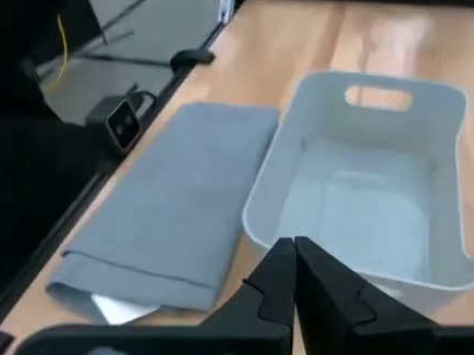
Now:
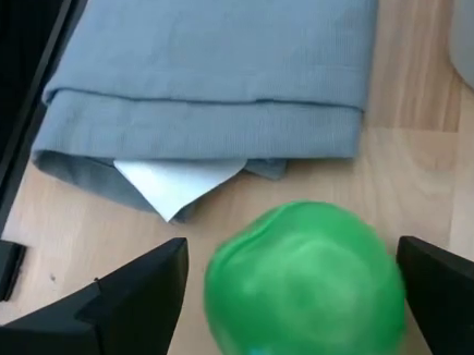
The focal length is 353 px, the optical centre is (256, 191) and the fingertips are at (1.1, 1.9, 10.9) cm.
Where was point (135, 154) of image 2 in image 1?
[106, 292]
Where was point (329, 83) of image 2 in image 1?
[206, 275]
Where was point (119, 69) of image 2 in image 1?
[110, 247]
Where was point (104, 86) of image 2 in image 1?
[100, 255]
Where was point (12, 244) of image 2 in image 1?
[6, 334]
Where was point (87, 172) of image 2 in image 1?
[72, 297]
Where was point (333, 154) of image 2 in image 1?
[200, 308]
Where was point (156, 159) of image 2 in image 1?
[116, 297]
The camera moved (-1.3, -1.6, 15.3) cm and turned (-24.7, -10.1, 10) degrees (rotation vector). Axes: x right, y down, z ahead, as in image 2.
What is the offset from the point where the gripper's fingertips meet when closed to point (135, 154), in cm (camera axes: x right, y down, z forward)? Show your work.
Match in image 1: (106, 292)
Lens distortion: small
Without the rotation = (106, 292) rotated by (24.7, 10.1, -10) degrees = (185, 153)
Disparity in x = 185 - 135 = 50 px
Pixels from centre = 185 - 256 = -71 px
Depth = (focal length · move right - pixels from centre · move ahead) / disparity = (353 · (-1.3) - (-71) · 15.3) / 50 = (-458.9 - (-1086.3)) / 50 = 627.4 / 50 = 12.5 cm
Right of the camera = (x - centre x) · depth / focal length = (135 - 256) · 12.5 / 353 = -4.3 cm
Down from the camera = (y - centre y) · depth / focal length = (154 - 191) · 12.5 / 353 = -1.3 cm
From the fingertips = (right, down, depth) - fingertips = (-4.3, -1.3, 12.5) - (1.1, 1.9, 10.9) = (-5.4, -3.2, 1.6) cm
If I closed now, would that point be between the fingertips? no
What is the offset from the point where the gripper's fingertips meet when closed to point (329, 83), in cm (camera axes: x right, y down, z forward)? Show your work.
Match in image 1: (206, 275)
Lens distortion: small
Without the rotation = (206, 275) rotated by (24.7, 10.1, -10) degrees = (271, 123)
Disparity in x = 271 - 329 = -58 px
Pixels from centre = 271 - 256 = 15 px
Depth = (focal length · move right - pixels from centre · move ahead) / disparity = (353 · (-1.3) - 15 · 15.3) / (-58) = (-458.9 - 229.5) / (-58) = -688.4 / (-58) = 11.9 cm
Right of the camera = (x - centre x) · depth / focal length = (329 - 256) · 11.9 / 353 = 2.5 cm
Down from the camera = (y - centre y) · depth / focal length = (83 - 191) · 11.9 / 353 = -3.6 cm
From the fingertips = (right, down, depth) - fingertips = (2.5, -3.6, 11.9) - (1.1, 1.9, 10.9) = (1.4, -5.5, 1.0) cm
If I closed now, would that point be between the fingertips? no
